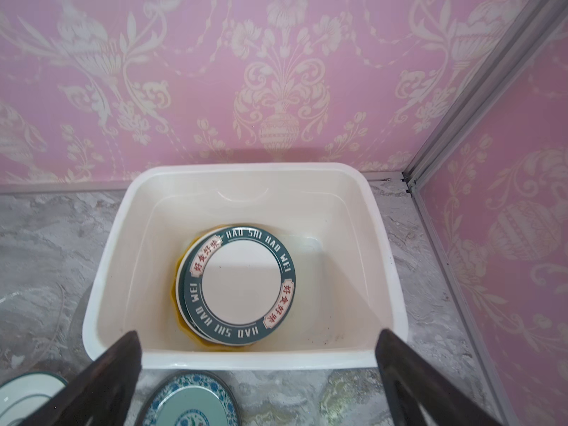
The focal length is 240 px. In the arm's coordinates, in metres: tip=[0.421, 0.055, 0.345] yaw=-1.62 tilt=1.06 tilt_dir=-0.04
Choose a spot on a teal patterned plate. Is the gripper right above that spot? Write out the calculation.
Teal patterned plate: at (192, 400)
Spot straight below the gripper: (260, 365)
Error right in the picture ≈ -0.103 m
Error up in the picture ≈ -0.031 m
Picture right, in the arm's axes = (cos(yaw), sin(yaw)) = (cos(-1.62), sin(-1.62)) = (-0.049, -0.999)
Picture up, in the arm's axes = (-sin(yaw), cos(yaw)) = (0.999, -0.049)
Move = error right × picture right + error up × picture up = -0.103 × (-0.049, -0.999) + (-0.031) × (0.999, -0.049) = (-0.026, 0.104) m
Target = tip + move = (0.421, 0.055) + (-0.026, 0.104) = (0.395, 0.159) m
Distance to move = √((-0.026)² + 0.104²) = 0.107 m
Lined up (within 0.02 m)? 0.107 ≥ 0.02, so no
